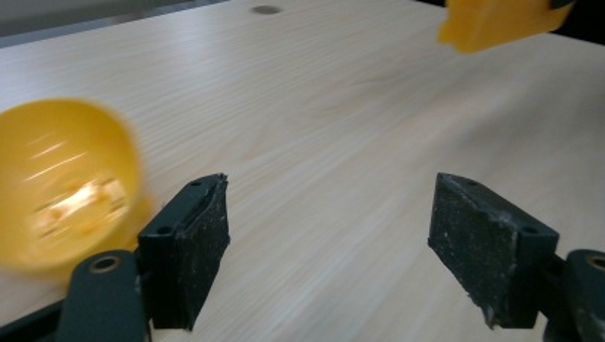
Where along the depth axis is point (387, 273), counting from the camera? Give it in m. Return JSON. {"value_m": 0.167}
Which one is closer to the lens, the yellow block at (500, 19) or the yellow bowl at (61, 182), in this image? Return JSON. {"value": "yellow bowl"}
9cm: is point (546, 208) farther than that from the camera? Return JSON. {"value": true}
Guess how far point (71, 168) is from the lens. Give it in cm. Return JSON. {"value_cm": 17.8}
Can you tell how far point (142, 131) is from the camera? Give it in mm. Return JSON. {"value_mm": 249}
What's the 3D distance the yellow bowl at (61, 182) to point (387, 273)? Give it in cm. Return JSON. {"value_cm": 18.3}
